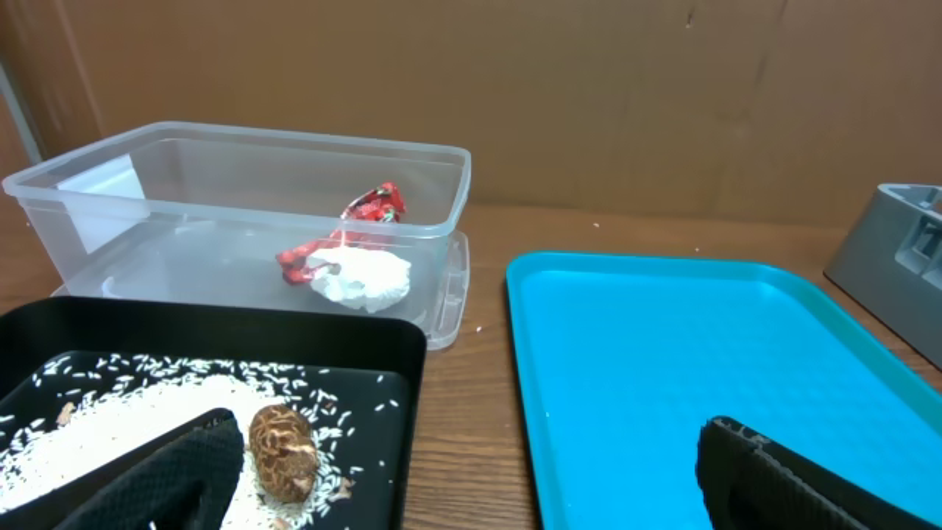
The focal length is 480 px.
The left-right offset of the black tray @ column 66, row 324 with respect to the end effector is 27.6 cm left.
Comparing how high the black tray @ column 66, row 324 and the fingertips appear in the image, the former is higher.
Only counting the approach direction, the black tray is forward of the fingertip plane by 20.0 cm.
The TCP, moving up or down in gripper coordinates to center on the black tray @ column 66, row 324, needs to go 10.4 cm down.
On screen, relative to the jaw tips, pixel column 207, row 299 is higher.
